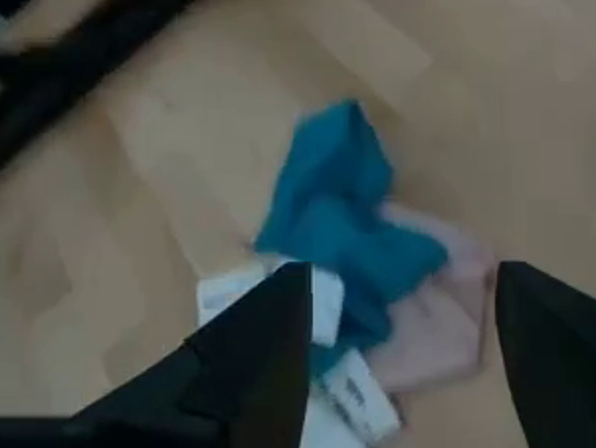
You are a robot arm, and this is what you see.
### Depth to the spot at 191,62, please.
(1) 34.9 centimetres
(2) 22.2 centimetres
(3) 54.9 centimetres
(3)

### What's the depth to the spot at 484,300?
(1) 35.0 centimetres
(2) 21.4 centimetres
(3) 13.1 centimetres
(1)

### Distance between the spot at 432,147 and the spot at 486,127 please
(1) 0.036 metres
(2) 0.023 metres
(1)

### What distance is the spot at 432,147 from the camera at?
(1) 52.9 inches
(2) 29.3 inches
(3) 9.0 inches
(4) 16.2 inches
(4)

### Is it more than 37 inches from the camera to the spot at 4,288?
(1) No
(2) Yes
(1)

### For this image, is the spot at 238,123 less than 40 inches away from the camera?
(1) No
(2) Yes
(2)

